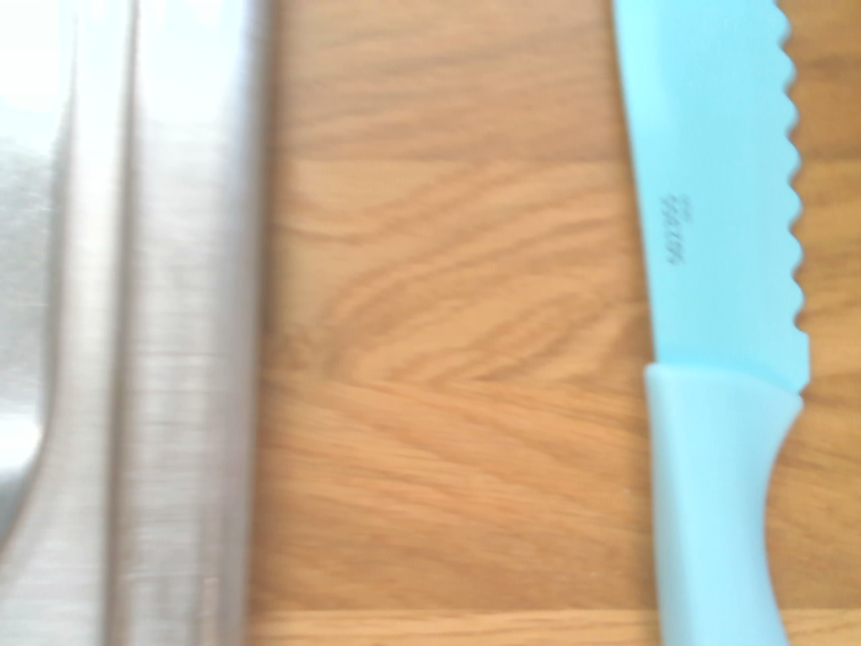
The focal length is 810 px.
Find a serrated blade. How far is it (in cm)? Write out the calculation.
Location: (706, 67)
Edge pixels: (638, 200), (792, 190)
Size in pixels = √((792 - 638)² + (200 - 190)²) = 154 px
Actual size ≈ 3.5 cm
Depth = focal length · actual size / size in pixels = 810 · 3.5 / 154 = 18.4 cm
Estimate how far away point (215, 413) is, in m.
0.173
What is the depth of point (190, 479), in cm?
17.2
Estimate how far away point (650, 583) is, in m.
0.190
